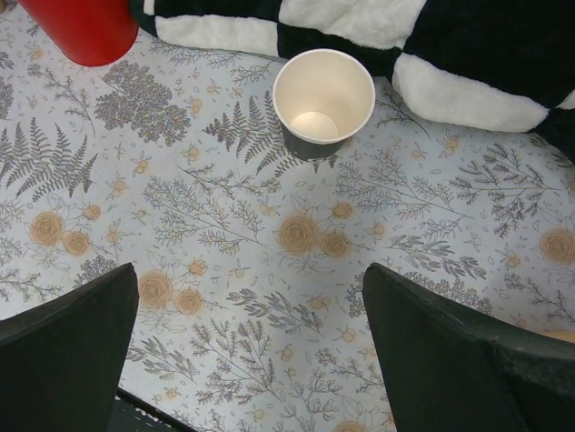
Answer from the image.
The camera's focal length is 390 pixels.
How far left/right must the TCP travel to sit in line with the red cup? -> left: 17.5 cm
If the hand keeps moving straight where it points, how far until the fingertips are level with the red cup? -> 35.4 cm
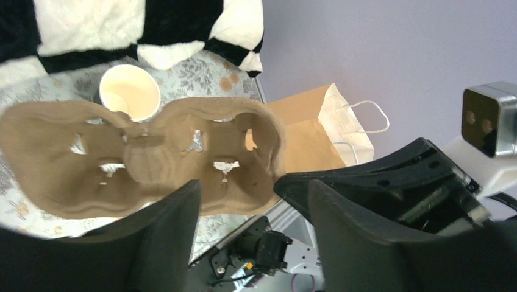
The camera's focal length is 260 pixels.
How far left/right must the TCP travel to sit in line with the bag near (329, 144)? -> right: 13.4 cm
If the hand keeps moving straight where it points, how far until the fingertips are level with the bag near (329, 144)? -> 24.4 cm
